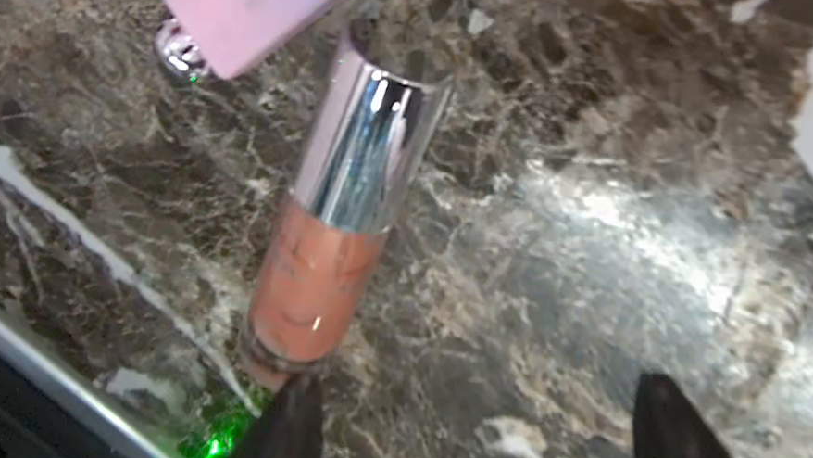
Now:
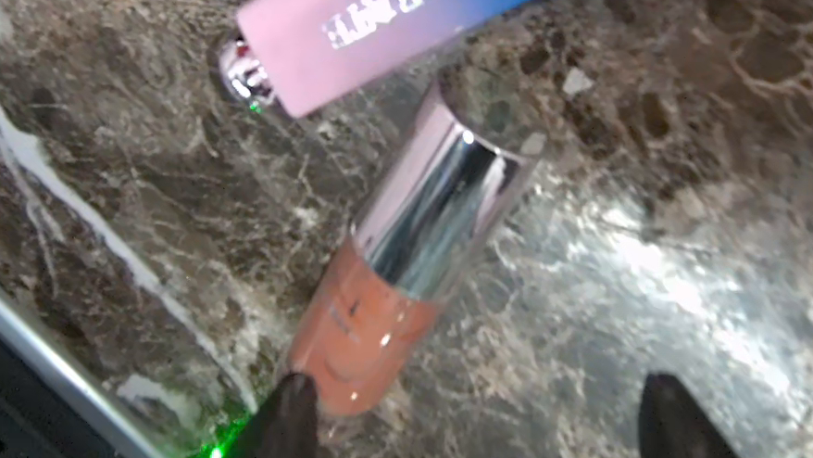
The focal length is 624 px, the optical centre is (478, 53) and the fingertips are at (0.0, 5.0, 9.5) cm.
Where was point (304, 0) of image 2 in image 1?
out of view
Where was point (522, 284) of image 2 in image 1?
[459, 222]
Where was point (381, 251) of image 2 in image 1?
[317, 194]
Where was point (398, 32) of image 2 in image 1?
out of view
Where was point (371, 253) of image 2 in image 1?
[308, 198]
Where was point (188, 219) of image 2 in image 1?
[153, 206]
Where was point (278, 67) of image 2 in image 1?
[203, 34]
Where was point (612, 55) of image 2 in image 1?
out of view
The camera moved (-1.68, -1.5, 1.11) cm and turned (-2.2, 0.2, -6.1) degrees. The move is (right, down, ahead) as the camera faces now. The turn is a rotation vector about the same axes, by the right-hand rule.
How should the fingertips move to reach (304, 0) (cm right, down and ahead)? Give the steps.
In image 1: out of view, so can't triangulate
Depth: about 9.7 cm
Right of the camera = (x - centre x) * depth / focal length = (304 - 478) * 9.7 / 624 = -2.7 cm
Down from the camera = (y - centre y) * depth / focal length = (0 - 53) * 9.7 / 624 = -0.8 cm
Offset = (right, down, depth) - fingertips = (-2.7, -0.8, 9.7) - (0.0, 5.0, 9.5) = (-2.7, -5.8, 0.2) cm
Between the fingers? no
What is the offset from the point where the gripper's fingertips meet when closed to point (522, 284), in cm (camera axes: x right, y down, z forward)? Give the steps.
In image 1: (459, 222)
Lens distortion: small
Without the rotation = (459, 222) rotated by (2.2, -0.2, 6.1) degrees = (441, 194)
Disparity in y = 194 - 284 = -90 px
Pixels from centre = 194 - 53 = 141 px
Depth = (focal length * move down - pixels from centre * move ahead) / disparity = (624 * (-1.5) - 141 * 1.11) / (-90) = (-936 - 156.51) / (-90) = -1092.51 / (-90) = 12.1 cm
Right of the camera: about 0.9 cm
Down from the camera: about 4.2 cm
Offset = (right, down, depth) - fingertips = (0.9, 4.2, 12.1) - (0.0, 5.0, 9.5) = (0.9, -0.8, 2.6) cm
Between the fingers? no
